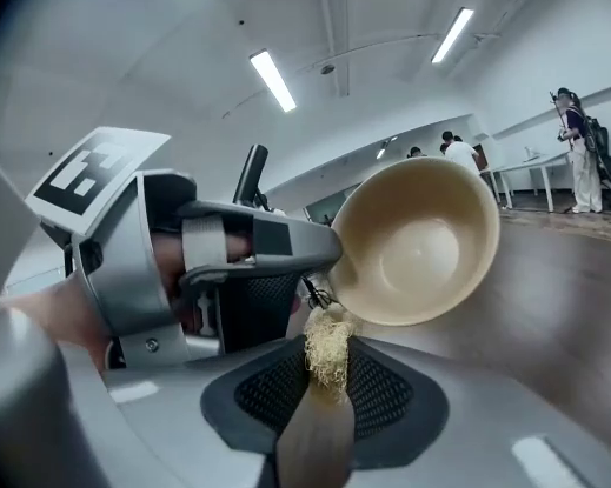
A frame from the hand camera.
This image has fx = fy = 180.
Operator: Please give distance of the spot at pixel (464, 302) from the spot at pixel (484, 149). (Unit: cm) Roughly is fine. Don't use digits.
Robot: four hundred ninety-nine centimetres
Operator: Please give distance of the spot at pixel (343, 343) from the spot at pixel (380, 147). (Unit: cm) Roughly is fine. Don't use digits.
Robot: four hundred ninety-two centimetres
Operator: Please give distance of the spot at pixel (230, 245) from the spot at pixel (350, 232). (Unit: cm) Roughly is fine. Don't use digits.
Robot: nine centimetres
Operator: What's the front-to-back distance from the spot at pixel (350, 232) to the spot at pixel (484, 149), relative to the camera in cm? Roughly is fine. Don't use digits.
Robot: two hundred forty-eight centimetres
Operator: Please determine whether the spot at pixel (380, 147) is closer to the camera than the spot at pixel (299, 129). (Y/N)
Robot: N
